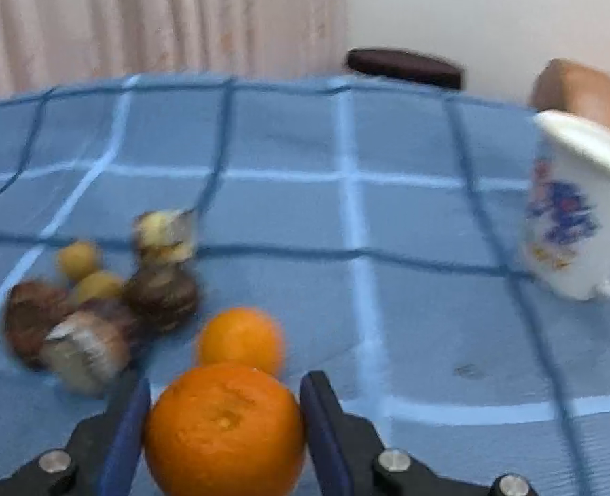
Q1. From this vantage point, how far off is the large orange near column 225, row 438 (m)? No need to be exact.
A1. Around 0.09m

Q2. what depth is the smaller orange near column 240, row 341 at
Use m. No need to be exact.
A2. Around 0.16m

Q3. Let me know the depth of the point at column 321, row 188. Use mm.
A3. Around 312mm

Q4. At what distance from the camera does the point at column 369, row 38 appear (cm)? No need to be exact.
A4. Around 230cm

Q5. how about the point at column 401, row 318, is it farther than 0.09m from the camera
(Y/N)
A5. Y

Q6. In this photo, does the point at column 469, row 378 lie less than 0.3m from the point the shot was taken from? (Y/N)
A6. Y

